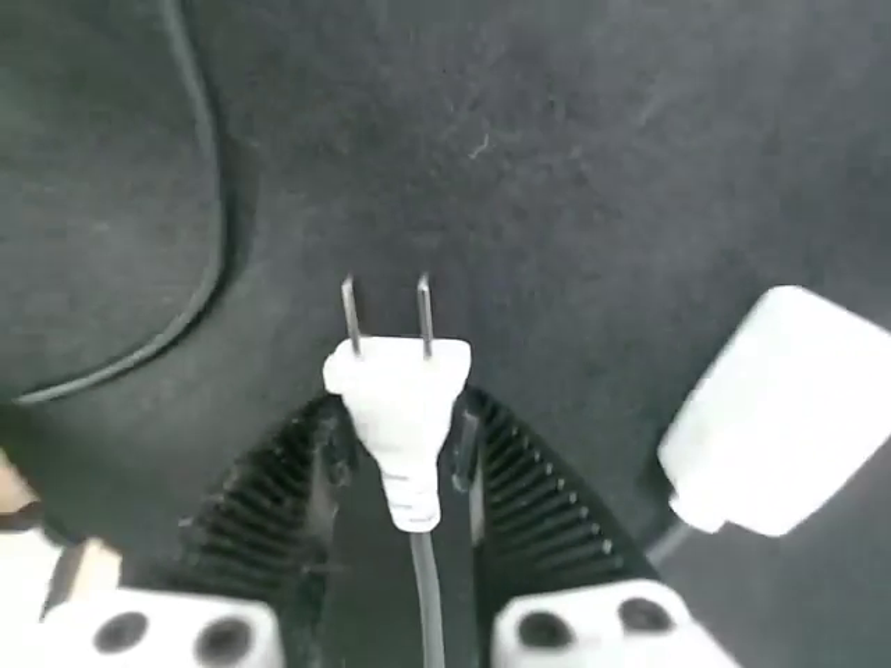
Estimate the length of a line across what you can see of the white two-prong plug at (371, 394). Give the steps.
Actual span ≈ 2.6 cm
Edges: (324, 385), (451, 410)
Span in the image = √((451 − 324)² + (410 − 385)²) = 129 px
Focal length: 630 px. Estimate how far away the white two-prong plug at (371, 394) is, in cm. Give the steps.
Depth = focal length × actual span / span in the image = 630 × 2.6 / 129 = 12.7 cm
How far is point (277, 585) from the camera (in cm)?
8.3
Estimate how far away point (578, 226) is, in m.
0.13
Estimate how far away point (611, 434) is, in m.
0.15
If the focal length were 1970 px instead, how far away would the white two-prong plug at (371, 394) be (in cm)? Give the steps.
Depth = focal length × actual span / span in the image = 1970 × 2.6 / 129 = 39.7 cm
